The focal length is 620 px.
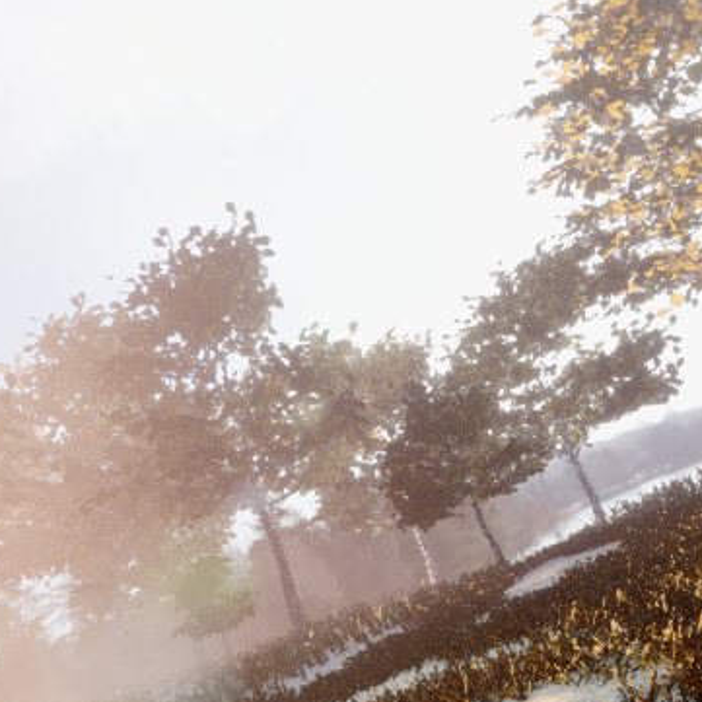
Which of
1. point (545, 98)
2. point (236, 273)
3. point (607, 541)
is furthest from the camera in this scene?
point (545, 98)

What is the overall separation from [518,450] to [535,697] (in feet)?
55.3

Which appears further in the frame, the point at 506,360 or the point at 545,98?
the point at 545,98

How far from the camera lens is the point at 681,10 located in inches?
1723

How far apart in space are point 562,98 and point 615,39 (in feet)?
13.4

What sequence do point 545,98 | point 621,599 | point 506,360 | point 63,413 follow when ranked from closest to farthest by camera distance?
1. point 621,599
2. point 506,360
3. point 545,98
4. point 63,413

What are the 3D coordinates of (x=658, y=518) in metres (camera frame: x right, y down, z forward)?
(10.90, 6.20, 22.97)

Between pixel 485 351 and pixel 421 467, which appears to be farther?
pixel 485 351

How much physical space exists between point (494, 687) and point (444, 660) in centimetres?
509

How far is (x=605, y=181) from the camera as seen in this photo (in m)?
49.5

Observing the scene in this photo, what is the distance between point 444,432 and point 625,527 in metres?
8.02

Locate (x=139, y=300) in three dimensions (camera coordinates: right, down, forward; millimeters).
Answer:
(-13421, -2926, 38746)

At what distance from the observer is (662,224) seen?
4029 cm

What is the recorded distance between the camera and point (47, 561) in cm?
5071

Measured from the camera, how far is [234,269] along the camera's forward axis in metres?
39.8

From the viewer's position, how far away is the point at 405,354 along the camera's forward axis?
49.3 meters

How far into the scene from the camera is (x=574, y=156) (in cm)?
4847

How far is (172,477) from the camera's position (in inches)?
1246

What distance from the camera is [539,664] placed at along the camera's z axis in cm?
920

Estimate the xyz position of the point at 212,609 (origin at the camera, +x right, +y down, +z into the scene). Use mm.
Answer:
(-9225, 17303, 38475)

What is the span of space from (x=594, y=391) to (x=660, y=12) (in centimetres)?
2416

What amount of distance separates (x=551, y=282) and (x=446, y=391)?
61.0ft
